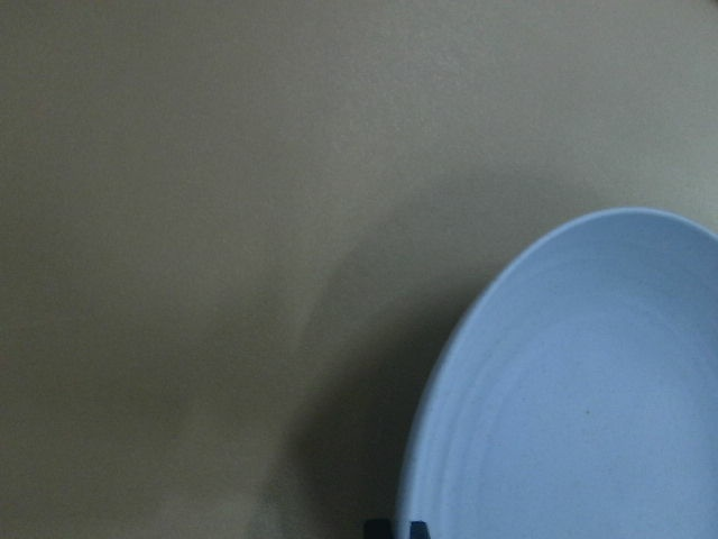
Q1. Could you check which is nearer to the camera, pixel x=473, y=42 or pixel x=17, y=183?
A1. Pixel x=17, y=183

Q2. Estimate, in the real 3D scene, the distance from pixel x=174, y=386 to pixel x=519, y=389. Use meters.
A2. 0.123 m

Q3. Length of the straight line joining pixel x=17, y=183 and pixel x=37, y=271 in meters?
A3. 0.025 m

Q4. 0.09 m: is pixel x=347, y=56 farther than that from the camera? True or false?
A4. True

